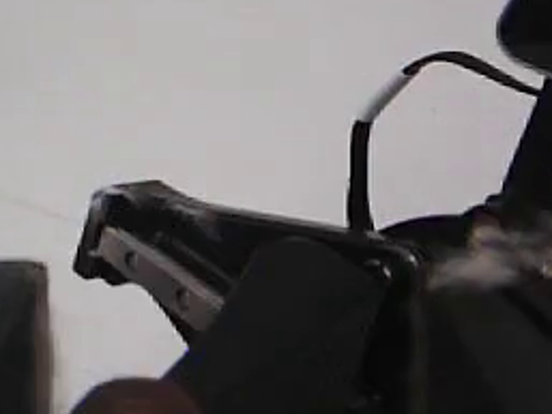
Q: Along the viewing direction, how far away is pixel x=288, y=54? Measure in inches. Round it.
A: 26in.
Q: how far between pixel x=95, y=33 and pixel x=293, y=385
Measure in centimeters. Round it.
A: 58cm.
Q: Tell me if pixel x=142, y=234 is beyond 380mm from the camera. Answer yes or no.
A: No.
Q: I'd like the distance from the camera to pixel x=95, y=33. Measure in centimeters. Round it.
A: 69cm.
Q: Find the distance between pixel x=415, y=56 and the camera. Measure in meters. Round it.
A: 0.63m.
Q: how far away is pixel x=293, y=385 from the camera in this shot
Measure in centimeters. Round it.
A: 15cm.
